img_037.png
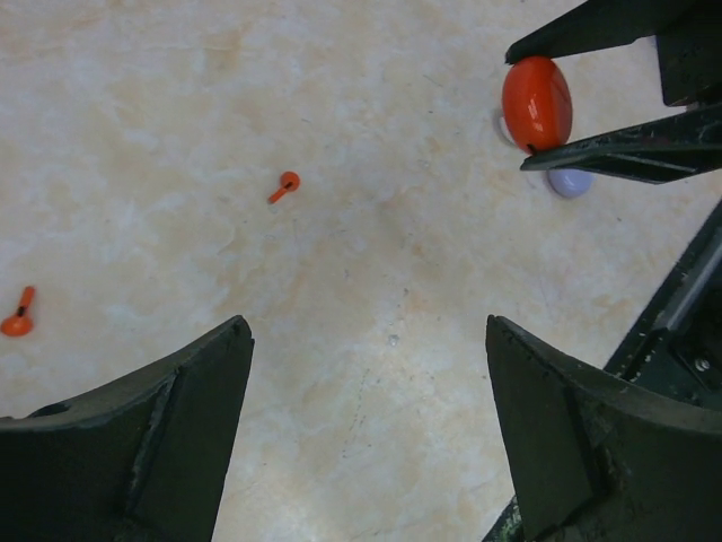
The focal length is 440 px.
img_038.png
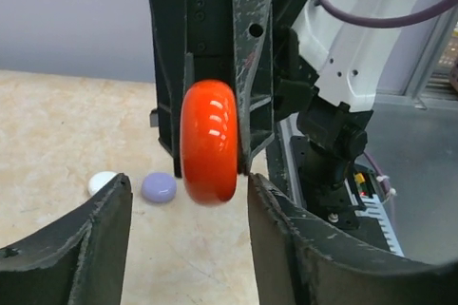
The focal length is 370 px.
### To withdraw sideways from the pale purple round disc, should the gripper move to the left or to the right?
Right

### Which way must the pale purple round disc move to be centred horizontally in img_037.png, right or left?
Left

